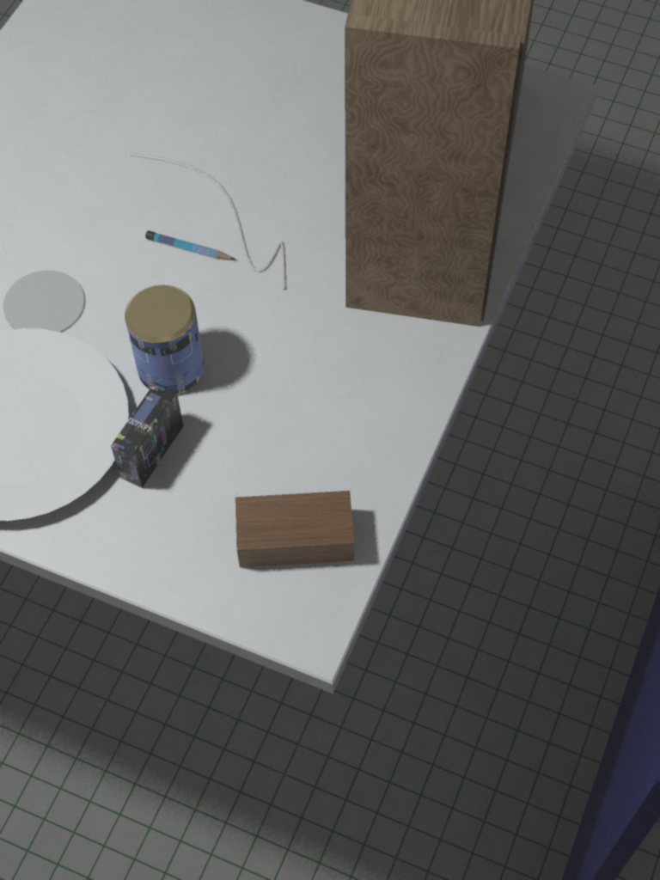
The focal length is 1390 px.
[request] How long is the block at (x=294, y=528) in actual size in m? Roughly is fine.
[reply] 0.1 m
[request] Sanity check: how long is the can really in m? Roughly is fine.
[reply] 0.1 m
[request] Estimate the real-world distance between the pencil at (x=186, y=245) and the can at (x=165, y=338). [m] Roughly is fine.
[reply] 0.2 m
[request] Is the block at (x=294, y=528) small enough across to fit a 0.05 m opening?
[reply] no
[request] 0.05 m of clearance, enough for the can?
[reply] no
